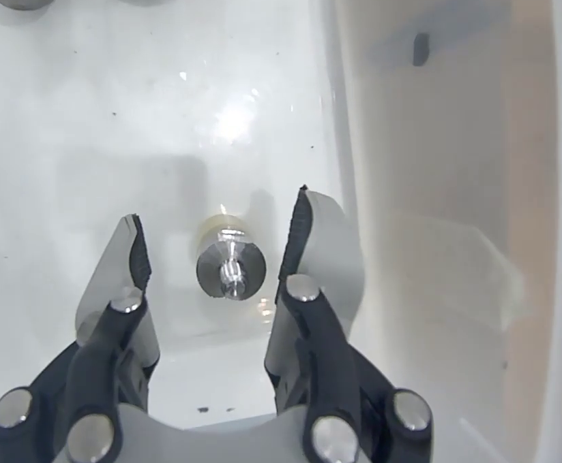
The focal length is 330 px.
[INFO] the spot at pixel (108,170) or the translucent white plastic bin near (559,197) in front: the translucent white plastic bin near (559,197)
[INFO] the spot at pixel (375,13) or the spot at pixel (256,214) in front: the spot at pixel (375,13)
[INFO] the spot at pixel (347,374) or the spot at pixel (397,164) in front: the spot at pixel (347,374)
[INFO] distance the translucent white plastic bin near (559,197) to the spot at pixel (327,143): 10.0 centimetres
